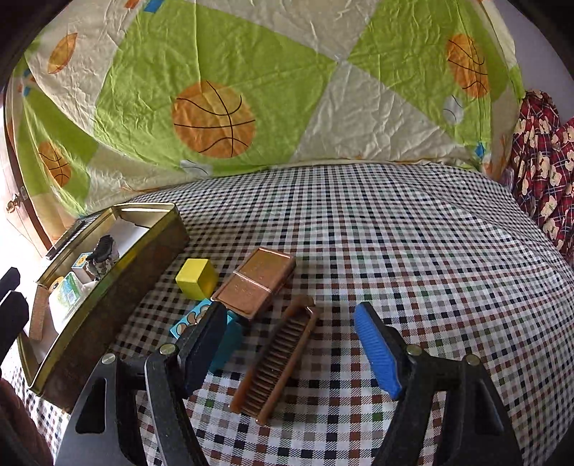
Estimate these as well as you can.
Range to point (311, 389), in centimetres? Tell me briefly. Maybe 12.1 cm.
I'm trying to figure out if point (159, 131) or point (114, 276) is closer to the camera. Which? Answer in a sentence. That's point (114, 276).
Measure the straight-line distance from point (155, 248) to point (415, 270). Use centimetres. Answer in a sentence. It's about 27.3 cm.
